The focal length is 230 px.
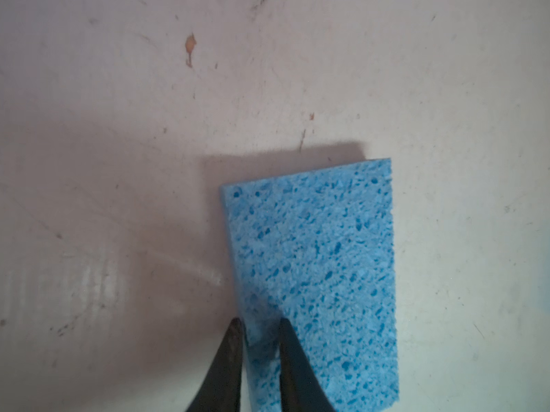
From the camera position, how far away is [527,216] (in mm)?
180

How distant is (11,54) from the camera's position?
6.5 cm

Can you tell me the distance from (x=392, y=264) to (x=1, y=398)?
160 millimetres

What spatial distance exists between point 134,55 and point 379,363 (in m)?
0.164

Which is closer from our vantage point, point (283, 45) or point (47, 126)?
point (47, 126)

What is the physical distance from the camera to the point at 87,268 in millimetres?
80

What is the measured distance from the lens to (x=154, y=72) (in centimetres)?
8.0

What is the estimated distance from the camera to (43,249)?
0.074 metres

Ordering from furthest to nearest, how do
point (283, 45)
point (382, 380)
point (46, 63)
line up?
point (382, 380) > point (283, 45) > point (46, 63)

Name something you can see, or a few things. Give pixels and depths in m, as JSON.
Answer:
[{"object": "counter", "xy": [70, 179], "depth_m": 0.075}, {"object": "blue sponge", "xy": [316, 266], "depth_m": 0.099}]

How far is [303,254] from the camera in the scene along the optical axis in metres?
0.096

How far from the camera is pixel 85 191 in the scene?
0.077 metres

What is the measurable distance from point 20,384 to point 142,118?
9.9 centimetres

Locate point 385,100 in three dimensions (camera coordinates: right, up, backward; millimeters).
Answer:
(55, 49, -119)

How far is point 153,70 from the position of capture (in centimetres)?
8.0

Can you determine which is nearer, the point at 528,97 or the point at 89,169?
the point at 89,169

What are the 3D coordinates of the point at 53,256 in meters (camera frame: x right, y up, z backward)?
(-0.078, -0.016, -0.076)
